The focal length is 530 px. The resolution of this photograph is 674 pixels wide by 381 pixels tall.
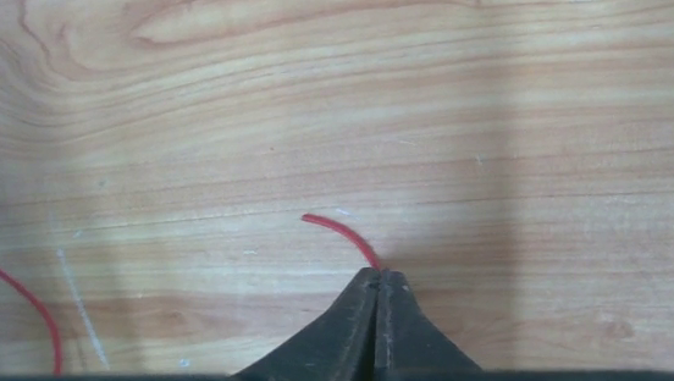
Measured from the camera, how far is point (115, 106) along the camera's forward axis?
179 millimetres

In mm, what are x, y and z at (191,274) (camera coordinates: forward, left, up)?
(172, 46, -27)

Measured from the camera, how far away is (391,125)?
0.149 m

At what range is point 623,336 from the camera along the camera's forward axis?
129mm

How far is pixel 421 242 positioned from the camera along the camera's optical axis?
14.7cm

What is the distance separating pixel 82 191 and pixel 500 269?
0.452ft

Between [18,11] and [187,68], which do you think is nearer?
[187,68]

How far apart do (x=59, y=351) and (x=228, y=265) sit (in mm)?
74

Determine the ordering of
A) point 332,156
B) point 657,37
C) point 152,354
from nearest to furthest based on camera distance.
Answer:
point 657,37 → point 332,156 → point 152,354

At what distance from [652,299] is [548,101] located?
0.059 m

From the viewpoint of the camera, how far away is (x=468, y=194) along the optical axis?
0.466 feet

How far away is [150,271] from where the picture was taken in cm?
17.7

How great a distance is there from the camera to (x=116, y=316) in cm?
18.2

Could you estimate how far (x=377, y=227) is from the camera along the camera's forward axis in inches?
5.94

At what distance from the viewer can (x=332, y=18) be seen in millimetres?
154

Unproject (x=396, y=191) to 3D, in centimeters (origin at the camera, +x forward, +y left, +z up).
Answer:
(14.9, -1.7, 0.0)

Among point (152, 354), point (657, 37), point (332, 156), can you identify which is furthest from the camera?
point (152, 354)

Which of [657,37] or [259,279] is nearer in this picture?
[657,37]

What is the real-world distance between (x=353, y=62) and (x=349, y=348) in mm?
90

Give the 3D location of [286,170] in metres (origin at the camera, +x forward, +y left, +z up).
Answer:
(0.160, 0.014, 0.006)

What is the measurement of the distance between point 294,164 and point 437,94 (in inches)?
1.84

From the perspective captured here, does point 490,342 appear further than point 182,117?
No
